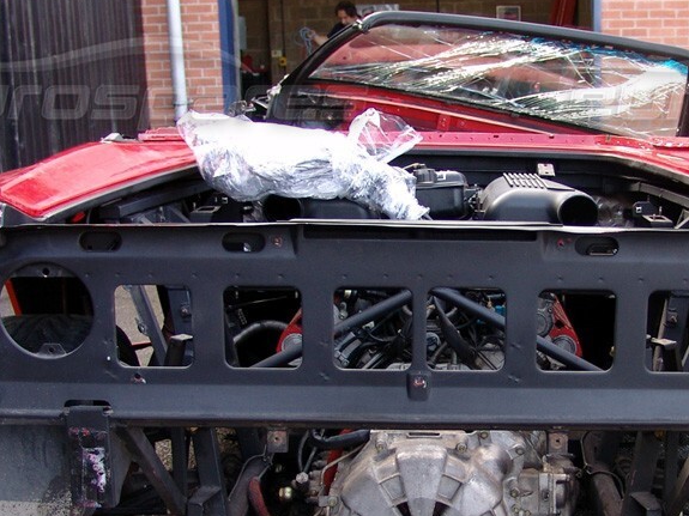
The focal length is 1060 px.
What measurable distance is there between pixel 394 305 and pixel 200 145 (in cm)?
74

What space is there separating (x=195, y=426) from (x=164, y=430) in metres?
0.36

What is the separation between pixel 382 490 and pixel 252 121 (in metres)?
1.44

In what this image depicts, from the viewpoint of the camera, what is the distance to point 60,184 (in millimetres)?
2479

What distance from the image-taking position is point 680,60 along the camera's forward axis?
11.6 ft

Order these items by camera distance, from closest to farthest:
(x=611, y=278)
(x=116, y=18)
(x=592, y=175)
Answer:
(x=611, y=278), (x=592, y=175), (x=116, y=18)

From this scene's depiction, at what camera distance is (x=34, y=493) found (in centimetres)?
240

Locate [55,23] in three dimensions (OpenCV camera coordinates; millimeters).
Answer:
(-2270, -1853, 8904)

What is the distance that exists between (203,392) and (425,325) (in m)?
0.48

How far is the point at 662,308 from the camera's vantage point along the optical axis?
2.80m

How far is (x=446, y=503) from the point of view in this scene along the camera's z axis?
2.20 metres

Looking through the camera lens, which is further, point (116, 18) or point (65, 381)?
point (116, 18)

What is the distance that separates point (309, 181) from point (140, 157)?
1.61 ft

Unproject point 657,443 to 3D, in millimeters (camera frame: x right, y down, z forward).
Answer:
(708, 420, 2330)

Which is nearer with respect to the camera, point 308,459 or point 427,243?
point 427,243

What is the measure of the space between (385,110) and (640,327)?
69.8 inches

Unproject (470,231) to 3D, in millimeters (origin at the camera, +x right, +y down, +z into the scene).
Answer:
(252, -53, 2120)

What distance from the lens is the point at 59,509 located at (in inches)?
95.1

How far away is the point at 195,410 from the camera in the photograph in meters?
2.22

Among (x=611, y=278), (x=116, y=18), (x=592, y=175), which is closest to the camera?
(x=611, y=278)

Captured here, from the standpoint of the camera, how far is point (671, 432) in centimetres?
225

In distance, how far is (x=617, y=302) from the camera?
212cm

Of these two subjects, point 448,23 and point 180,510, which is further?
point 448,23
